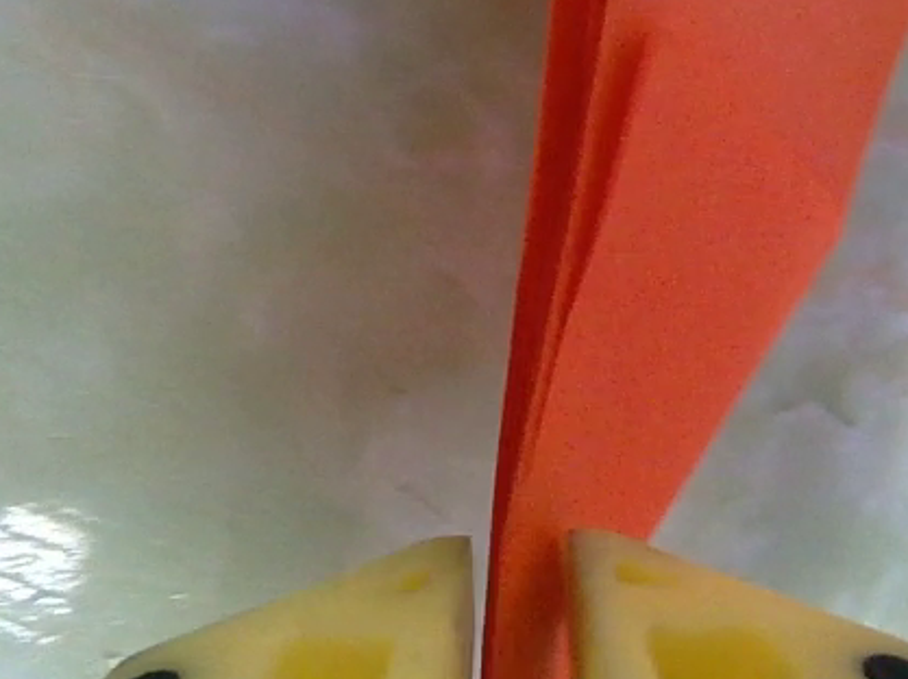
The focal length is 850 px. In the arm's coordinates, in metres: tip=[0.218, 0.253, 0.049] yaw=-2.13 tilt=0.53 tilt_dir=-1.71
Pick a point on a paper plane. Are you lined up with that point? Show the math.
Paper plane: at (739, 90)
Where the gripper would land: (390, 433)
Offset right in the image: about 0.067 m
Offset up in the image: about 0.048 m
Image right, in the arm's axes = (cos(yaw), sin(yaw)) = (cos(-2.13), sin(-2.13)) = (-0.531, -0.848)
Image up, in the arm's axes = (-sin(yaw), cos(yaw)) = (0.848, -0.531)
Move = offset right * image right + offset up * image up = 0.067 * (-0.531, -0.848) + 0.048 * (0.848, -0.531) = (0.005, -0.082) m
New position = tip + move = (0.218, 0.253) + (0.005, -0.082) = (0.223, 0.171) m
Distance to move = sqrt(0.005^2 + (-0.082)^2) = 0.082 m
Lined up (within 0.02 m)? 0.082 >= 0.02, so no
